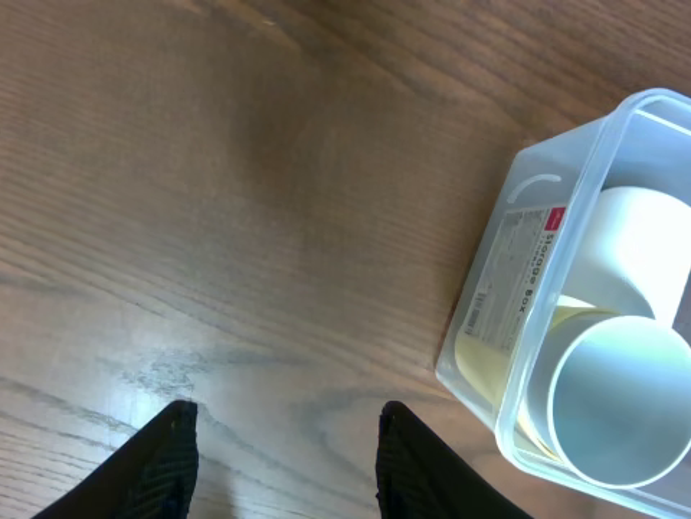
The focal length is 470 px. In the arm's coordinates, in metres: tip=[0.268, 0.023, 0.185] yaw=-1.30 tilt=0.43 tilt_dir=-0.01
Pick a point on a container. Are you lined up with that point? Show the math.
Container: at (658, 146)
Spot straight below the gripper: (236, 304)
Gap right in the picture ≈ 0.204 m
Gap up in the picture ≈ 0.089 m
Picture right, in the arm's axes = (cos(yaw), sin(yaw)) = (cos(-1.30), sin(-1.30)) = (0.267, -0.964)
Picture up, in the arm's axes = (-sin(yaw), cos(yaw)) = (0.964, 0.267)
Move = gap right × picture right + gap up × picture up = 0.204 × (0.267, -0.964) + 0.089 × (0.964, 0.267) = (0.140, -0.173) m
Target = tip + move = (0.268, 0.023) + (0.140, -0.173) = (0.408, -0.150) m
Length of the move = √(0.140² + (-0.173)²) = 0.223 m
Lined up (within 0.02 m)? 0.223 ≥ 0.02, so no
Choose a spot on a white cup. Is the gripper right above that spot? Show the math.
White cup: at (616, 387)
Spot straight below the gripper: (236, 304)
Gap right in the picture ≈ 0.176 m
Gap up in the picture ≈ -0.028 m
Picture right, in the arm's axes = (cos(yaw), sin(yaw)) = (cos(-1.30), sin(-1.30)) = (0.267, -0.964)
Picture up, in the arm's axes = (-sin(yaw), cos(yaw)) = (0.964, 0.267)
Move = gap right × picture right + gap up × picture up = 0.176 × (0.267, -0.964) + (-0.028) × (0.964, 0.267) = (0.020, -0.177) m
Target = tip + move = (0.268, 0.023) + (0.020, -0.177) = (0.288, -0.154) m
Length of the move = √(0.020² + (-0.177)²) = 0.178 m
Lined up (within 0.02 m)? 0.178 ≥ 0.02, so no
